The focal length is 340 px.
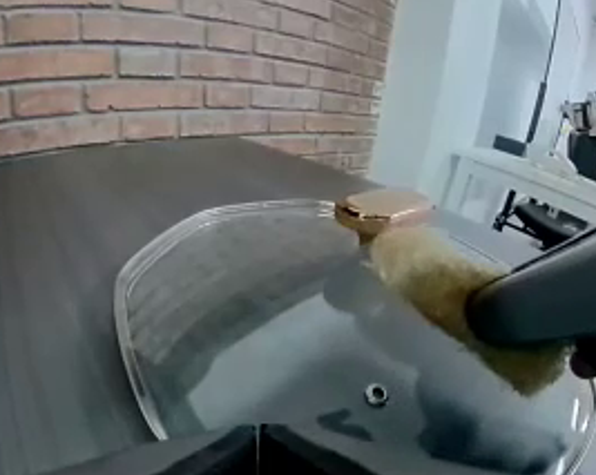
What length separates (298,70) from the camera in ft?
2.65

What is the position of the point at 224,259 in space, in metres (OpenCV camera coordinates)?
(-0.054, 0.016, 0.242)

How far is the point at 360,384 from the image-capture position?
152 mm

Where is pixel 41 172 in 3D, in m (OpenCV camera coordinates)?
(-0.350, -0.096, 0.384)

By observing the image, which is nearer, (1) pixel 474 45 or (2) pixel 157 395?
(2) pixel 157 395

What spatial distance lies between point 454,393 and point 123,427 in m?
0.16

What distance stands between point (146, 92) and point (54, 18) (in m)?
0.21

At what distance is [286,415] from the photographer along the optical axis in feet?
0.44

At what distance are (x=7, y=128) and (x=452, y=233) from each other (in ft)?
2.15

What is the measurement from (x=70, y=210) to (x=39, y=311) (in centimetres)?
16.1

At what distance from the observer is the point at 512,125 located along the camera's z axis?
175.0 centimetres

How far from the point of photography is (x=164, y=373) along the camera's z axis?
140 mm

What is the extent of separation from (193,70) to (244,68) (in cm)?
12.7

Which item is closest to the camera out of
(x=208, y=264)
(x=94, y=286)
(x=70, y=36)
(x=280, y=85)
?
(x=94, y=286)

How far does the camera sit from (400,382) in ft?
0.51

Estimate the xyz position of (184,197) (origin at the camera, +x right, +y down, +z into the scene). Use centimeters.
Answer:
(-12.3, -4.5, 35.2)

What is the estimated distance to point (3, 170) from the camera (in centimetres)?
38.1

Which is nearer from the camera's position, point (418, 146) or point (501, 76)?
point (418, 146)

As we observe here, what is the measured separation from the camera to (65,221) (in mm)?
265

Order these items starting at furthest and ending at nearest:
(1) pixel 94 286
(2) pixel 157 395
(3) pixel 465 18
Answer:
1. (3) pixel 465 18
2. (1) pixel 94 286
3. (2) pixel 157 395

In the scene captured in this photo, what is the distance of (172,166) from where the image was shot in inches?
18.11

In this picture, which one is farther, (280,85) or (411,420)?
(280,85)

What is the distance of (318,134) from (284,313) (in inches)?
32.46
